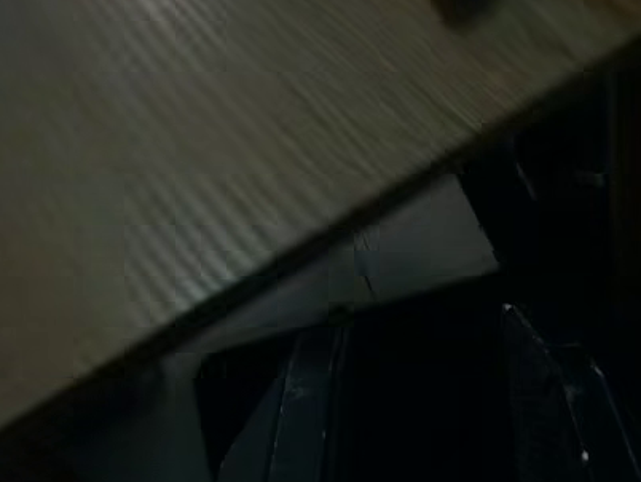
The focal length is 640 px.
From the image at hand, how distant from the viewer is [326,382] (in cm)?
9.0

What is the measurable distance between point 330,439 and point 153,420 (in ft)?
2.970

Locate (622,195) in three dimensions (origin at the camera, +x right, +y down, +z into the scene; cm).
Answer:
(25.6, -3.9, 52.3)

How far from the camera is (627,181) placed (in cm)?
50.2

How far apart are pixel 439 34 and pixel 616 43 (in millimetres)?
40

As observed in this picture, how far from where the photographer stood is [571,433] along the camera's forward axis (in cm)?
7.5

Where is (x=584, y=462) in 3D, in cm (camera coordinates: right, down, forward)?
(3.0, 2.5, 7.0)

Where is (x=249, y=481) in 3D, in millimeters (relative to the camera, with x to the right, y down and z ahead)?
(-8, 27, 72)

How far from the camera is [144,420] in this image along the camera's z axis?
923 millimetres

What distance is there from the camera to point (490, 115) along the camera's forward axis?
0.133m

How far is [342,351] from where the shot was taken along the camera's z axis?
0.346 feet

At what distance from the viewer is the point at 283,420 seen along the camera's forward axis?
3.18 inches

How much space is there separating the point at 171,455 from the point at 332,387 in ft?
2.844

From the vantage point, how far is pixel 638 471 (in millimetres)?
68

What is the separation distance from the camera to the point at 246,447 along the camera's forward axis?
0.078 m

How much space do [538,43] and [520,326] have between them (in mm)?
65

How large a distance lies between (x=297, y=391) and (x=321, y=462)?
0.64 inches

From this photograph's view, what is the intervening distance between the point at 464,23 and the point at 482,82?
0.019m
